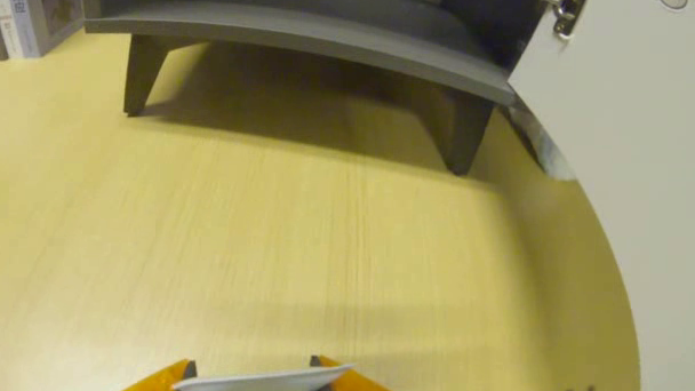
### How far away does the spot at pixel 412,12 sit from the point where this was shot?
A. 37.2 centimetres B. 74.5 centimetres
A. 37.2 centimetres

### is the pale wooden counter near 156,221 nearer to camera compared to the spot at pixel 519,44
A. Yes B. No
A. Yes

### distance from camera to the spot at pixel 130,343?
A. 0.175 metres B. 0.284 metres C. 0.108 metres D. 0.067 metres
A. 0.175 metres

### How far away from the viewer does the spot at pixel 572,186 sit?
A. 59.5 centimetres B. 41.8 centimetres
B. 41.8 centimetres

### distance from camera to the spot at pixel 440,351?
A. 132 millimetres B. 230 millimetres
B. 230 millimetres

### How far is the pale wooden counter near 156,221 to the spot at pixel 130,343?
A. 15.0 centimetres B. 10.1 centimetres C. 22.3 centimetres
B. 10.1 centimetres

